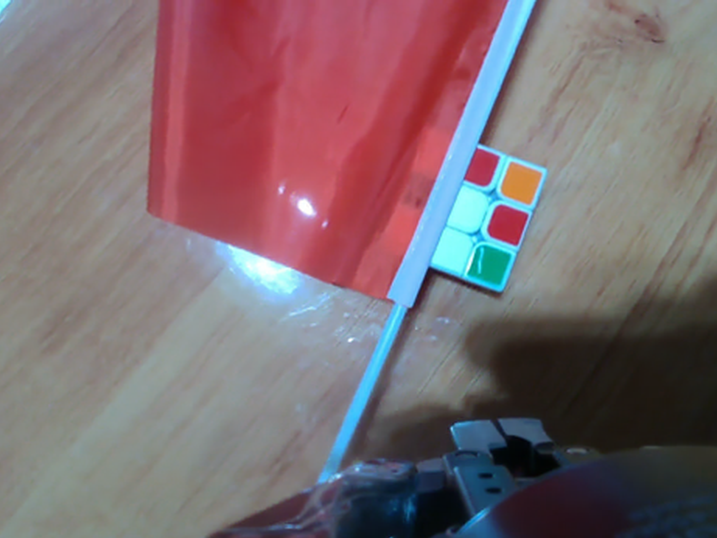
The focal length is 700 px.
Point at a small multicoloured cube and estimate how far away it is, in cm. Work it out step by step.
Position in the image: (481, 240)
Opposite edges: (466, 279), (512, 157)
Span in the image = sqrt((512 - 466)^2 + (279 - 157)^2) = 130 px
Physical span: about 5.4 cm
Depth = focal length * physical span / span in the image = 700 * 5.4 / 130 = 29.1 cm
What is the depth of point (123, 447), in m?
0.35
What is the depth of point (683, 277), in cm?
34.9
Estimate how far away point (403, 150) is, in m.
0.31
